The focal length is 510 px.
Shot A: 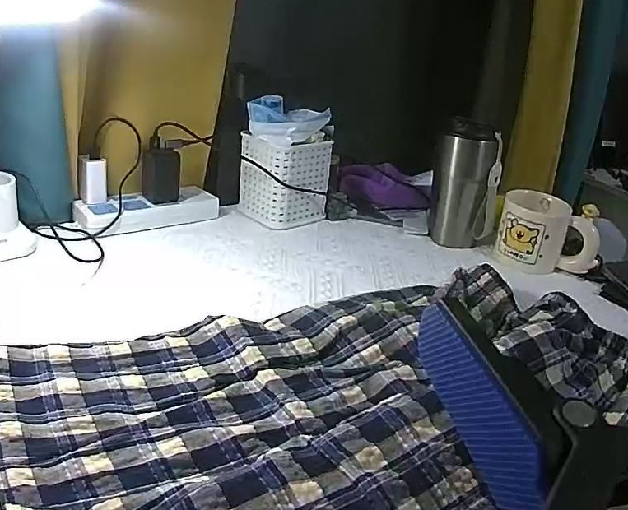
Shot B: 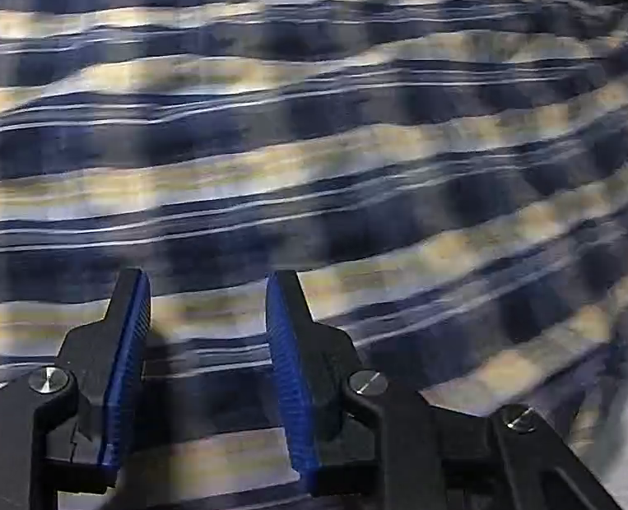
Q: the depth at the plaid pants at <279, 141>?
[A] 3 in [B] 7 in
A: B
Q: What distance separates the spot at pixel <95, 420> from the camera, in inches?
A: 3 in
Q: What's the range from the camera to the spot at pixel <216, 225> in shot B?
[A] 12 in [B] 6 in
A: B
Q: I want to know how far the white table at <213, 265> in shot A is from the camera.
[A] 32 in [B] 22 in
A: B
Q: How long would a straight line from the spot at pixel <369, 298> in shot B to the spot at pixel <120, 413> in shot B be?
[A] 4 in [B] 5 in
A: A
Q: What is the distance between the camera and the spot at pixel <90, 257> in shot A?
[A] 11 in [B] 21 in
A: B
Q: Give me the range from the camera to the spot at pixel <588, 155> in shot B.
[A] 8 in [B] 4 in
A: A
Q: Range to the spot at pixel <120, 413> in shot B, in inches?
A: 3 in
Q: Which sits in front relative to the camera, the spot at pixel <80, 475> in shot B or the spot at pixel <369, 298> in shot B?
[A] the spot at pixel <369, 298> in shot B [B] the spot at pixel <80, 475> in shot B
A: B
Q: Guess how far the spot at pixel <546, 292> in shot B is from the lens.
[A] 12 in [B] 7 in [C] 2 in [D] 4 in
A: B
